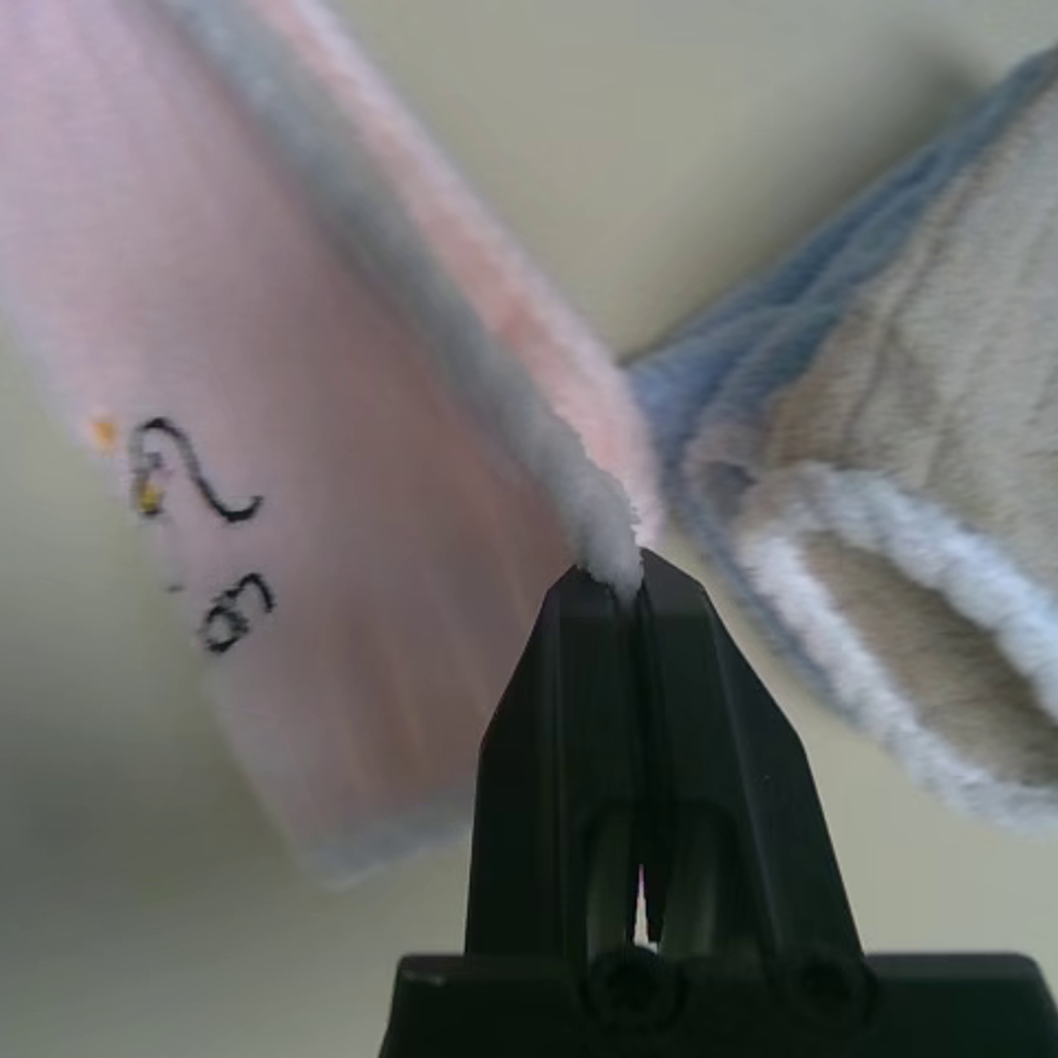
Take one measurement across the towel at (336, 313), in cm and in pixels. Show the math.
Actual size ≈ 10.4 cm
Edges: (92, 455), (494, 222)
Apparent size = √((494 - 92)² + (455 - 222)²) = 465 px
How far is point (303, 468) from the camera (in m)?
0.18
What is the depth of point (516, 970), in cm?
6.4
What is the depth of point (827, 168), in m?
0.22
